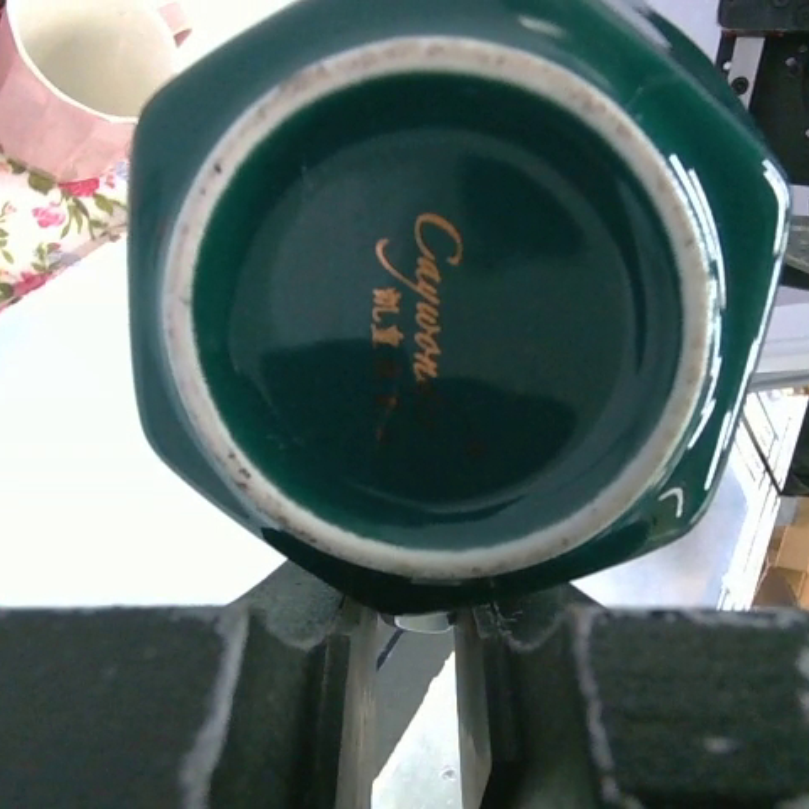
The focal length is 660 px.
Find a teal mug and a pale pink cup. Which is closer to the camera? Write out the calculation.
Teal mug: at (454, 257), depth ≈ 6.8 cm
Pale pink cup: at (76, 66), depth ≈ 39.4 cm
Depths: 6.8 < 39.4
Closer: teal mug
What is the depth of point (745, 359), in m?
0.07
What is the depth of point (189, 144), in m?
0.06
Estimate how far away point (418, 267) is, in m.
0.07
